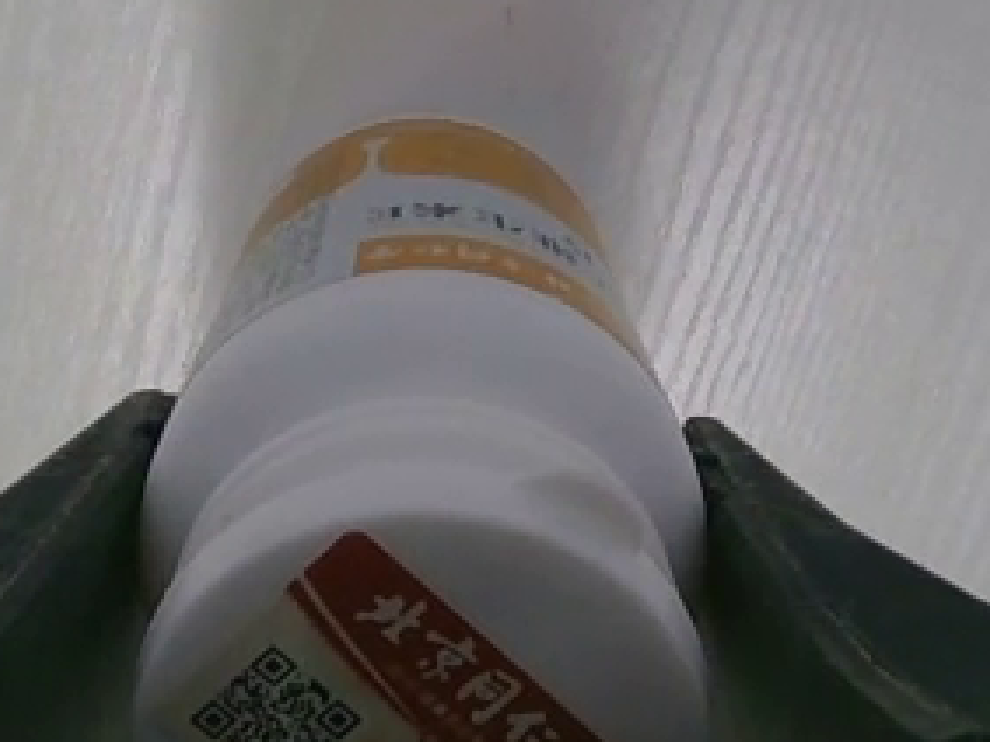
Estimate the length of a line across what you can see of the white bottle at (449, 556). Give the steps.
True size ≈ 4.7 cm
Endpoints: (145, 556), (697, 556)
Size in pixels = 697 − 145 = 552 px
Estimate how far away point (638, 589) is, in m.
0.093
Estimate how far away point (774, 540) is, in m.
0.104
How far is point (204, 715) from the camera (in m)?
0.094
